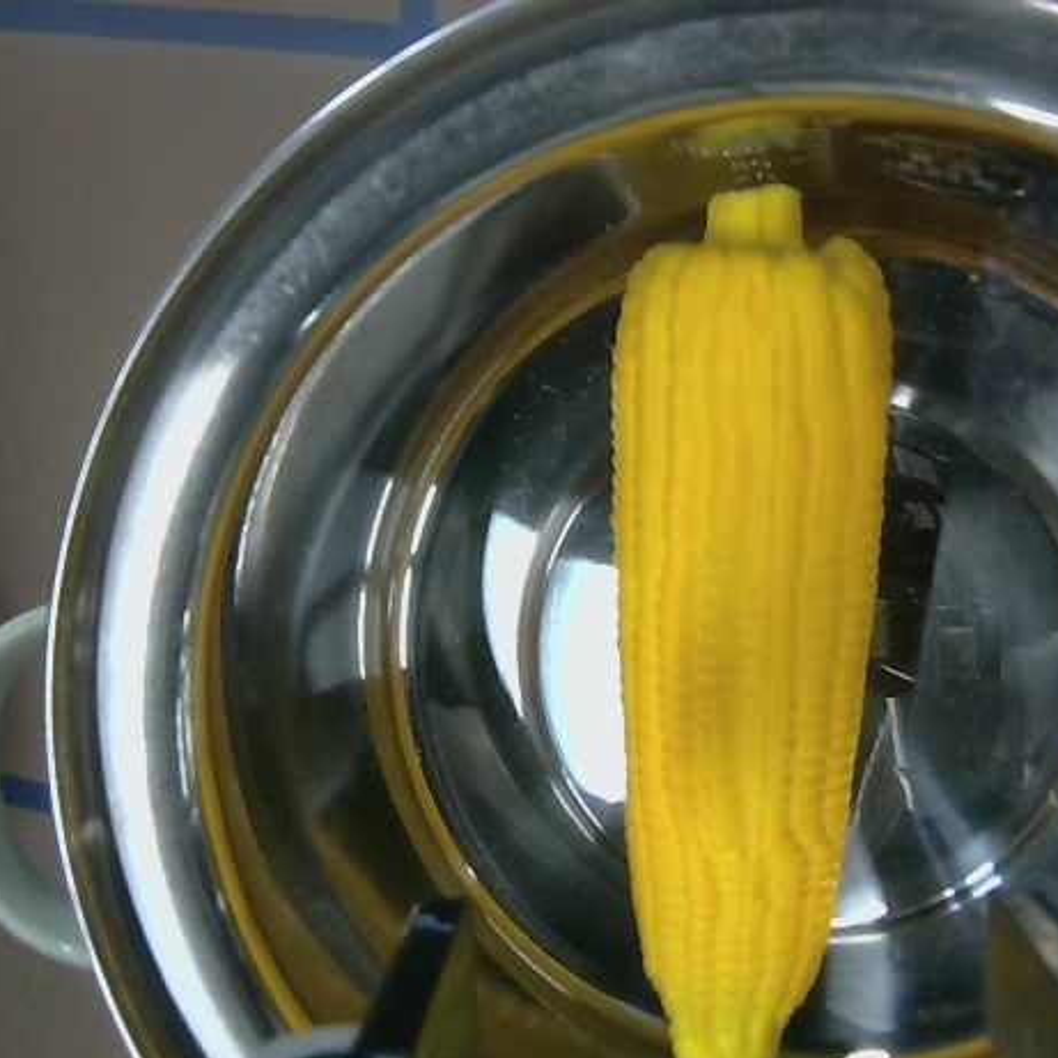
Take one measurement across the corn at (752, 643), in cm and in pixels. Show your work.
Actual size ≈ 4.6 cm
Edges: (620, 638), (866, 649)
Apparent size = sqrt((866 - 620)^2 + (649 - 638)^2) = 246 px
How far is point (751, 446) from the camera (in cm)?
18.0
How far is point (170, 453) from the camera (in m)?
0.181
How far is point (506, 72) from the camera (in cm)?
17.0
